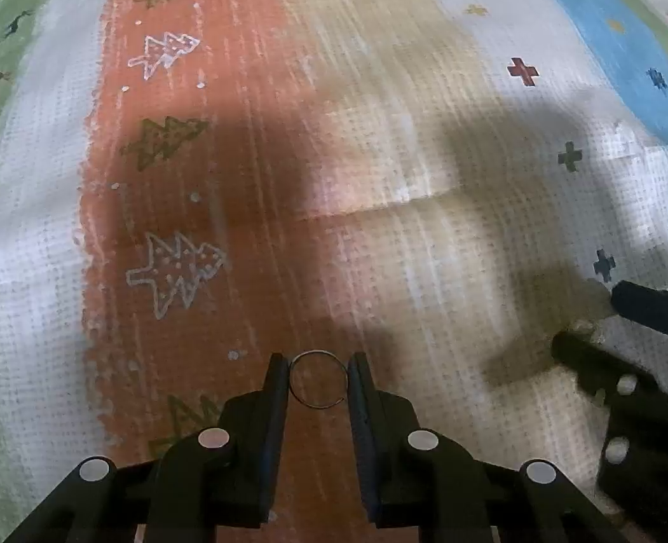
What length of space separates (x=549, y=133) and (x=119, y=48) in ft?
0.796

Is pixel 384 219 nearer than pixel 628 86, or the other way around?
pixel 384 219

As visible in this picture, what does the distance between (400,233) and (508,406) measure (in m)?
0.082

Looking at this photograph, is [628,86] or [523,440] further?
[628,86]

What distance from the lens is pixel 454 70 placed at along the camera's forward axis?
0.176 metres

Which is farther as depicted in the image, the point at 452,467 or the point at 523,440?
the point at 523,440

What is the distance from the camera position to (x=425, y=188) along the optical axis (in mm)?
159

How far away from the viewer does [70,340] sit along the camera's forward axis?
131mm

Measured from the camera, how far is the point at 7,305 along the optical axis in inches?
5.18

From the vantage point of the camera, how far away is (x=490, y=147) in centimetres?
16.4

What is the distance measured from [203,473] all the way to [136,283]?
0.100m

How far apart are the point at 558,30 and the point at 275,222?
0.231 m

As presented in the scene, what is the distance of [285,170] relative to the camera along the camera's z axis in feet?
0.518

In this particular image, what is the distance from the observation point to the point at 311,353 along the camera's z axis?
13.9 cm

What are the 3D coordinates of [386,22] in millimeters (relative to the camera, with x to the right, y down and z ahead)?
(31, -140, 187)

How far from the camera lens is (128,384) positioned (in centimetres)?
12.9

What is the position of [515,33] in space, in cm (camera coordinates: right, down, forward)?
(11.3, -14.5, 18.9)

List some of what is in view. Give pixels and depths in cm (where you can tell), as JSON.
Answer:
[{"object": "thin silver ring", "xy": [318, 378]}, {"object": "patterned cloth", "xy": [209, 119], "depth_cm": 16.3}]
